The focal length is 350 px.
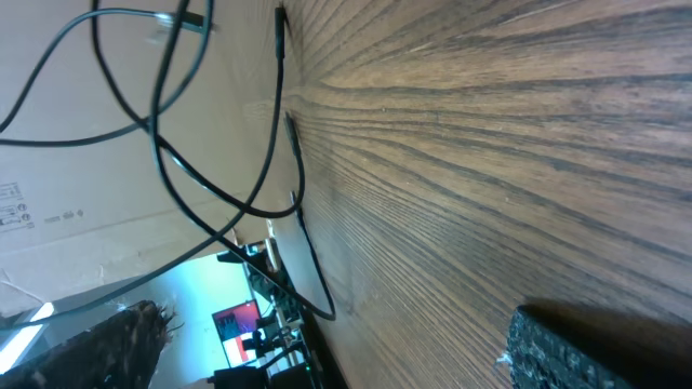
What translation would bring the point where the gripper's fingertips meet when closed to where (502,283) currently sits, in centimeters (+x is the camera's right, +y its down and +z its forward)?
(4.6, -0.9, 0.6)

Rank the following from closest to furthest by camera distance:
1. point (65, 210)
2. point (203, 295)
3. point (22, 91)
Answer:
point (22, 91) < point (65, 210) < point (203, 295)

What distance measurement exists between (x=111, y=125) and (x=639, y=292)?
3.513ft

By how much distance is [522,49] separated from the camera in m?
0.07

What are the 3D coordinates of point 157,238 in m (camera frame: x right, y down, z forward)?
(-0.525, 0.129, 0.986)

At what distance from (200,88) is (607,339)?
39.93 inches

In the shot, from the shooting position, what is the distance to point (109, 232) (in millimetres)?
948

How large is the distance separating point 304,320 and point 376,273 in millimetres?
412

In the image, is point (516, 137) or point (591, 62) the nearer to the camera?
point (591, 62)

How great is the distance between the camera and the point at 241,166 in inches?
39.99

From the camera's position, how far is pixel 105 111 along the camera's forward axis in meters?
0.88

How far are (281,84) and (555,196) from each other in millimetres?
276

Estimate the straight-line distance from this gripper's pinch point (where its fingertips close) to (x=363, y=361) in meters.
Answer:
0.23

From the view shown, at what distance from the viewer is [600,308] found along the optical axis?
72 mm

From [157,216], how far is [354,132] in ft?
3.14

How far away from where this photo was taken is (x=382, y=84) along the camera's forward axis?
13.8 centimetres

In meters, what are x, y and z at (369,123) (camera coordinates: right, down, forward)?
(0.012, -0.032, 0.161)

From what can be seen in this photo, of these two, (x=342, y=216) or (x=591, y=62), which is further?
(x=342, y=216)

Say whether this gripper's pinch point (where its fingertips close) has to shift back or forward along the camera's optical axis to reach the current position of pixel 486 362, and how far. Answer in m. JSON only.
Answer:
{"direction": "forward", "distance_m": 0.025}

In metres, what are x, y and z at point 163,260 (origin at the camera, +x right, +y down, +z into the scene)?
(-0.514, 0.196, 1.000)

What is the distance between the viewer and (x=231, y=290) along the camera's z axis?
381.5 centimetres

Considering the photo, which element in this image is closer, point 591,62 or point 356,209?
point 591,62

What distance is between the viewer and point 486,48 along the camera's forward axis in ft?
0.27

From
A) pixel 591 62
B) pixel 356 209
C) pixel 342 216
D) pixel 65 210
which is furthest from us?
pixel 65 210

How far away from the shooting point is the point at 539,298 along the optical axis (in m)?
0.09

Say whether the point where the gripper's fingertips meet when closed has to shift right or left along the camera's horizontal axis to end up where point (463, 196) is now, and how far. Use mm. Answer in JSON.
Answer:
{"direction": "right", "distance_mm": 37}

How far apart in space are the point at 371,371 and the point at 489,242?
8.66 inches
